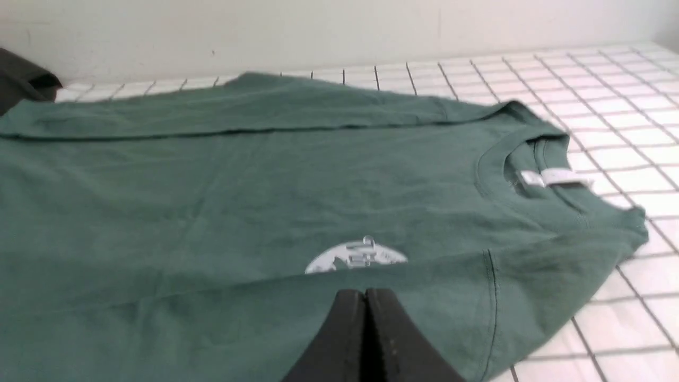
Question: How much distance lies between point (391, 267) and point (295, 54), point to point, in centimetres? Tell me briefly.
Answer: Point (391, 267) and point (295, 54) are 48.8 cm apart.

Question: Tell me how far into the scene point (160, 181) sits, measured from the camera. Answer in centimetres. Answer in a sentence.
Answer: In this image, the depth of point (160, 181) is roughly 49.3 cm.

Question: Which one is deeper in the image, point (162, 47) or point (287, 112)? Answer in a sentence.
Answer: In terms of distance to the camera, between point (287, 112) and point (162, 47) the larger belongs to point (162, 47).

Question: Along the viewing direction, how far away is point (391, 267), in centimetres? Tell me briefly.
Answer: Point (391, 267) appears at a camera distance of 35.4 cm.

